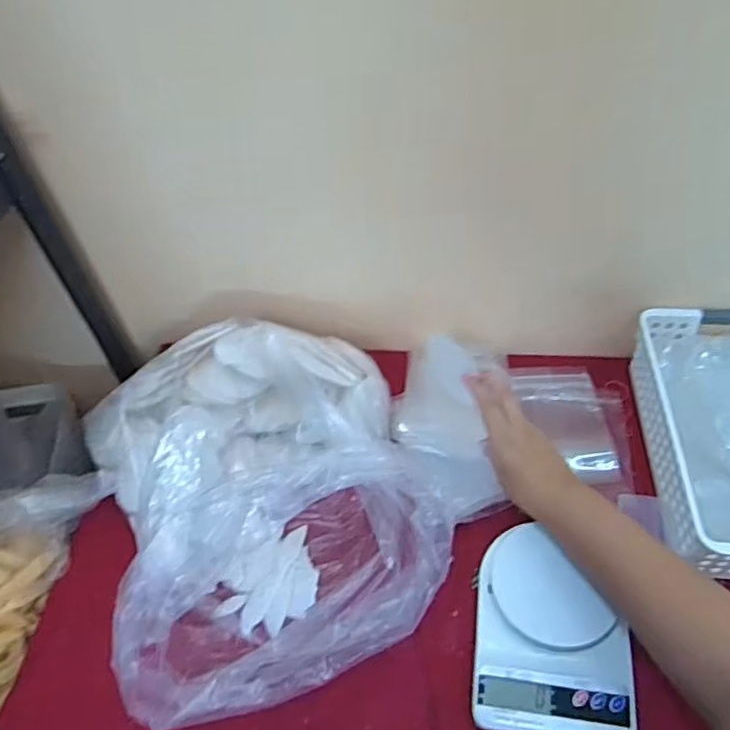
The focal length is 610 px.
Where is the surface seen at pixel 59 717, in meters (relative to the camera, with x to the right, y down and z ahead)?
(-0.261, 0.302, 0.524)

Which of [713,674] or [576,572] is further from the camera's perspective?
[576,572]

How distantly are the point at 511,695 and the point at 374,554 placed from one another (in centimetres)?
17.0

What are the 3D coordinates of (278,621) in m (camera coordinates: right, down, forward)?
(-0.079, 0.236, 0.557)

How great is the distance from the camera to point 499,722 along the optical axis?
0.48m

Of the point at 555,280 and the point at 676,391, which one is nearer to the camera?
the point at 676,391

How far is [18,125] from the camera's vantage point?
0.61 metres

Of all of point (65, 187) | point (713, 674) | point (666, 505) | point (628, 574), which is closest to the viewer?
point (713, 674)

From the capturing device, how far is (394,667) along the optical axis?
0.53 meters

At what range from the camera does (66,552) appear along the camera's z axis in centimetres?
59.9

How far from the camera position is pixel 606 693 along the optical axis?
1.590 feet

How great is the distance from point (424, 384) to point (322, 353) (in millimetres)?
129

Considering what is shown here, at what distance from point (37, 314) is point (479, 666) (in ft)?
2.43

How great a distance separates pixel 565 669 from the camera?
0.50m

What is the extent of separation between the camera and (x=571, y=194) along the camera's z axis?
70.8 centimetres

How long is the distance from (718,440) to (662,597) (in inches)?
7.34

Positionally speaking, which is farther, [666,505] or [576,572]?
[666,505]

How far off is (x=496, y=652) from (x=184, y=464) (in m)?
0.31

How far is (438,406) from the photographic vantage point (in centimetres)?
67.6

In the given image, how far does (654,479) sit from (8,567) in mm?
643

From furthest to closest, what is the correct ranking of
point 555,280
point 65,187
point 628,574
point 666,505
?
point 555,280
point 65,187
point 666,505
point 628,574

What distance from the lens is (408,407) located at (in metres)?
0.70

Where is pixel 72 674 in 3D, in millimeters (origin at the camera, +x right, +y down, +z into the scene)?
(-260, 276, 546)
